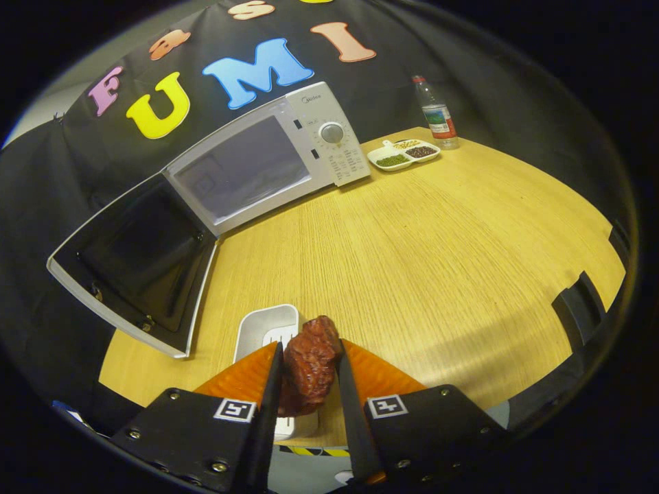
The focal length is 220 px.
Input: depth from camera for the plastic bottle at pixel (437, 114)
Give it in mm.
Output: Roughly 353 mm.
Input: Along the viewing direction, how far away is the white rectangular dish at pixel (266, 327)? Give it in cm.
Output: Roughly 23.5 cm.
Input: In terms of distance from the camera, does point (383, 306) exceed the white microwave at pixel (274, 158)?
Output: No.
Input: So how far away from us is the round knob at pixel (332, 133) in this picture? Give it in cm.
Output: Roughly 34.7 cm.
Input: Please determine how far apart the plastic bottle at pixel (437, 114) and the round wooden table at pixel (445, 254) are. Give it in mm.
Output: Roughly 363 mm.
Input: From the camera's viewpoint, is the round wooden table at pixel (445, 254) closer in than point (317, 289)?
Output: Yes.
